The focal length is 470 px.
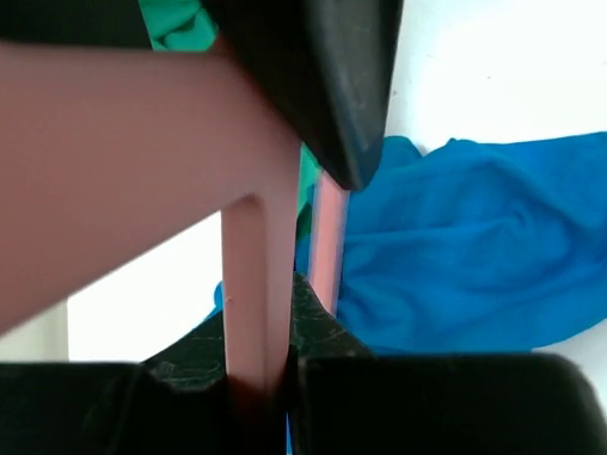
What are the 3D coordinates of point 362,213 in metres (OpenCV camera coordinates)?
(0.032, -0.008, 0.251)

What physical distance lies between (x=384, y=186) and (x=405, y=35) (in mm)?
141

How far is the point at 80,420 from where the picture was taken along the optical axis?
3.1cm

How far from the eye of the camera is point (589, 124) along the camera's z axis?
0.26 m

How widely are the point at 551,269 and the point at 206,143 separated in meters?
0.23

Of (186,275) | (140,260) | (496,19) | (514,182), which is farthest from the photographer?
(140,260)

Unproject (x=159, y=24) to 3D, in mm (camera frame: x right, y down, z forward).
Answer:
(-140, -197, 450)

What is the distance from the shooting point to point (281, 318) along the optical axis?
0.07 metres

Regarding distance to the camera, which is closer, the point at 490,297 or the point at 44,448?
the point at 44,448

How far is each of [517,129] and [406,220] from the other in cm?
9.9

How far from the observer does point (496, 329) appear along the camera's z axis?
9.19 inches

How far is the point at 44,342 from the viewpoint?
0.59 meters

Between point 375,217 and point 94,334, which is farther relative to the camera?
point 94,334

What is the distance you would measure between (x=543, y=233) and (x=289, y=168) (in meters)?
0.21

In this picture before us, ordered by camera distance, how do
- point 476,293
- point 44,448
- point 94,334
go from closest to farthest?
point 44,448 < point 476,293 < point 94,334

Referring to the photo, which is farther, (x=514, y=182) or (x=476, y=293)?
(x=476, y=293)

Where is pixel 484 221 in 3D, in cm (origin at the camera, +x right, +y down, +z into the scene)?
(9.4, -0.3, 24.4)

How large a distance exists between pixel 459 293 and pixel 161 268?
319mm

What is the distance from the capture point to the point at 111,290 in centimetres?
52.7

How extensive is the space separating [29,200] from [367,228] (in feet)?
0.74

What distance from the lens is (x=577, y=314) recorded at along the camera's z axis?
216 mm

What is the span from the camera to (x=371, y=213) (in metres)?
0.25

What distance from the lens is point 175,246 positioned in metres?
0.47
